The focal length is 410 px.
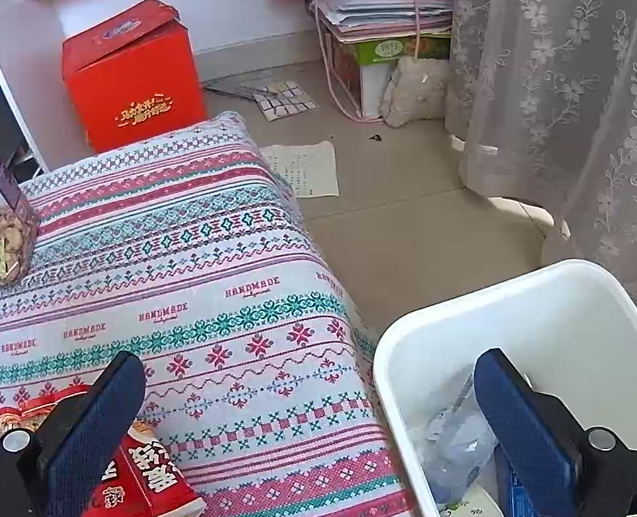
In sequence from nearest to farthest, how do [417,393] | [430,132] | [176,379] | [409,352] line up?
[176,379]
[409,352]
[417,393]
[430,132]

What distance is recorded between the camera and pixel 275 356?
10.25 inches

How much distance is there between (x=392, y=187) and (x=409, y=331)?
1.681 ft

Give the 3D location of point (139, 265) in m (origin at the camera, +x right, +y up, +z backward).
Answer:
(-0.146, -0.007, -0.311)

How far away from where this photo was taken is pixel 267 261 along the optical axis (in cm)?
31.1

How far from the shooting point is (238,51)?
1.04 m

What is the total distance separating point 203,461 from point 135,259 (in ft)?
0.58

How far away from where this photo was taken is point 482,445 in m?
0.39

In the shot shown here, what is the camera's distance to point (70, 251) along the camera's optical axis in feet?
1.08

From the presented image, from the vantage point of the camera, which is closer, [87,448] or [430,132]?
[87,448]

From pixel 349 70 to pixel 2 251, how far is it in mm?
787

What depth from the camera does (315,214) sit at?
714 mm

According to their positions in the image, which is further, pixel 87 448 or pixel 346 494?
pixel 346 494

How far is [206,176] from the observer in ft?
1.25

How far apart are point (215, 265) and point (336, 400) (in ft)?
0.46

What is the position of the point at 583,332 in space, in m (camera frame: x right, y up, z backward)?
(0.241, -0.070, -0.311)

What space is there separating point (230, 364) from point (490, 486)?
0.34m

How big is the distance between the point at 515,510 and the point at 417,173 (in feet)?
1.98

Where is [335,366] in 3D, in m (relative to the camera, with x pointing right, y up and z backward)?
(0.011, -0.070, -0.256)

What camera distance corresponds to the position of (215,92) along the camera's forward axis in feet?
3.36

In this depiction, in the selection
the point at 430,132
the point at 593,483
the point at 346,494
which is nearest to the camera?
the point at 593,483

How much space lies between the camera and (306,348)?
0.26m

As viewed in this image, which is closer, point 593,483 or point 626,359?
point 593,483
